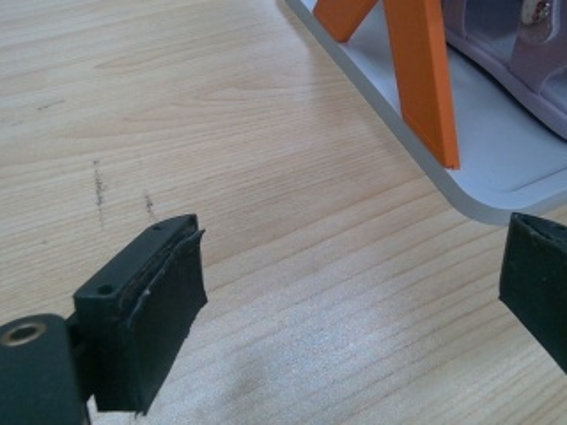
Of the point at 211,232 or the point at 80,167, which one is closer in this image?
the point at 211,232

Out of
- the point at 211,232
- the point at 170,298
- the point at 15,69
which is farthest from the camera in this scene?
the point at 15,69

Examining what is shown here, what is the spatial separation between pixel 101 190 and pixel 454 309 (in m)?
0.165

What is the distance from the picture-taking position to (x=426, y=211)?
17.0cm

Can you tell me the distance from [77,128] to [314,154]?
0.128 metres

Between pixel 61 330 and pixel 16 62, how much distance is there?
0.819ft

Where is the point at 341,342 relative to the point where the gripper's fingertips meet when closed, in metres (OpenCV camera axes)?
(0.004, 0.041, 0.029)

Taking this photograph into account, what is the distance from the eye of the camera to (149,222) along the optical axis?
17.7 cm

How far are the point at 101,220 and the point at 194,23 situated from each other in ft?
0.524

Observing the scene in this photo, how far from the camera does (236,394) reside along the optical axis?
134mm

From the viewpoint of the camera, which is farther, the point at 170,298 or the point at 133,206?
the point at 133,206

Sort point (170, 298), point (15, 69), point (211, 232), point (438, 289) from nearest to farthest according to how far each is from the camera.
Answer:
point (170, 298)
point (438, 289)
point (211, 232)
point (15, 69)

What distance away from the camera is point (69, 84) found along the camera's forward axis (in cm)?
23.3

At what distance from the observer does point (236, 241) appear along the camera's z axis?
168 mm

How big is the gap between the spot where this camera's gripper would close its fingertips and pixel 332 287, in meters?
0.047

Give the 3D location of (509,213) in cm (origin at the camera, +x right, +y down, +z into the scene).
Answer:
(9.7, 0.0, 15.9)

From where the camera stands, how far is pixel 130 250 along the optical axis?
0.256 ft

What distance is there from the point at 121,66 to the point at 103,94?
2.6cm

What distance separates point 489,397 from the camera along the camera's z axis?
12.7 cm

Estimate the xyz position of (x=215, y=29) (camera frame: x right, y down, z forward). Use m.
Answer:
(-0.045, -0.123, 0.261)

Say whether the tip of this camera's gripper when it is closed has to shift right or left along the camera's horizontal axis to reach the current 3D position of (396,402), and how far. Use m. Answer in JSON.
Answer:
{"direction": "right", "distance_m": 0.021}

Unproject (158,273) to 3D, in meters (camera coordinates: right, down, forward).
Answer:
(-0.024, 0.012, 0.075)

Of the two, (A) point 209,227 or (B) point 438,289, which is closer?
(B) point 438,289

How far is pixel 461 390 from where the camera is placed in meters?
0.129

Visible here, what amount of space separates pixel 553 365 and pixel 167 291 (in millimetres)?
138

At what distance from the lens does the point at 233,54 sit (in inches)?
9.59

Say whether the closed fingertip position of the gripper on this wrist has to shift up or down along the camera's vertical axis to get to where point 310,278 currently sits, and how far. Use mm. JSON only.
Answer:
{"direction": "down", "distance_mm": 19}
